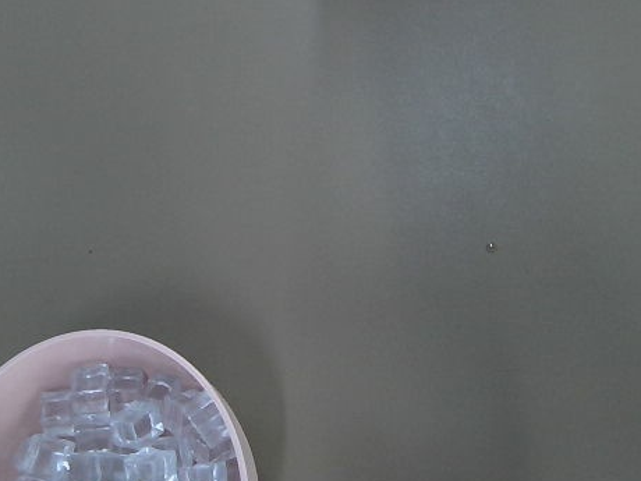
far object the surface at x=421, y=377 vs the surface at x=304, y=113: the surface at x=304, y=113
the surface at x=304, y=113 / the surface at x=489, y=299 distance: 19.8 cm
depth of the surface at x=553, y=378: 39.1 cm
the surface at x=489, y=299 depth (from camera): 41.6 cm
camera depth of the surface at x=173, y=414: 38.0 cm
